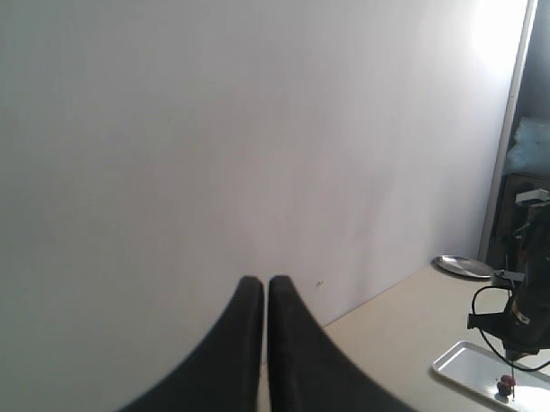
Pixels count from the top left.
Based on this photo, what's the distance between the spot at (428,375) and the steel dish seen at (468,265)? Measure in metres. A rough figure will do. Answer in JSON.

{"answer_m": 0.67}

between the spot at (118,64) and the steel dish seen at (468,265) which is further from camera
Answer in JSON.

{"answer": "steel dish seen at (468,265)"}

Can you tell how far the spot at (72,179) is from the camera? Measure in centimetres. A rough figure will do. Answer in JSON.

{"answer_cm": 52}

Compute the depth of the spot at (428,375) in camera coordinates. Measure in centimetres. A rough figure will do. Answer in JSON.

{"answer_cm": 92}

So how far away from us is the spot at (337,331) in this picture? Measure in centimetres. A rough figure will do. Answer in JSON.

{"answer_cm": 105}

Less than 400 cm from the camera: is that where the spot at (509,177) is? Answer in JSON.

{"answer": true}

